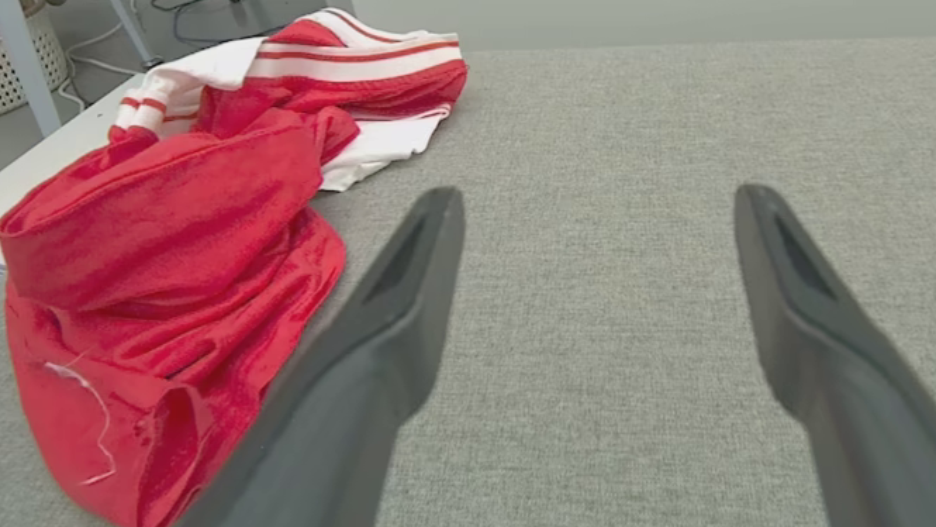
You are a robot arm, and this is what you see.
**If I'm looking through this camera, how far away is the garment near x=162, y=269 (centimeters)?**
26.0 cm

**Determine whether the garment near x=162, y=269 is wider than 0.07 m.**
yes

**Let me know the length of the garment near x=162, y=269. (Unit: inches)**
9.4 in

